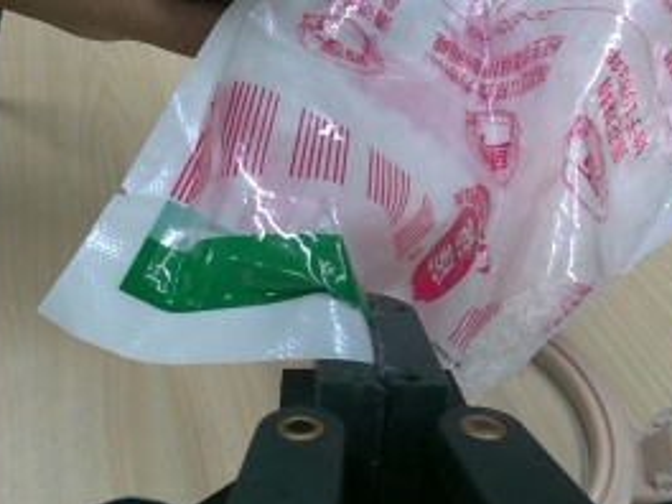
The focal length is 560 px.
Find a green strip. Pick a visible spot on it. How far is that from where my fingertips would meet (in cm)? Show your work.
Where the fingertips would meet: pixel (355, 337), depth: about 11.2 cm
Green strip: pixel (250, 271), depth: about 10.6 cm
Ahead = object depth - fingertip depth = 10.6 - 11.2 = -0.6 cm
Right of the fingertips: about -2.1 cm
Down from the fingertips: about -1.3 cm
Total distance = sqrt(ahead^2 + right^2 + down^2) = sqrt((-0.6)^2 + (-2.1)^2 + (-1.3)^2) = 2.5 cm
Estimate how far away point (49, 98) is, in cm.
34.9
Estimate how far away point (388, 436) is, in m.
0.082
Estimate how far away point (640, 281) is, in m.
0.309
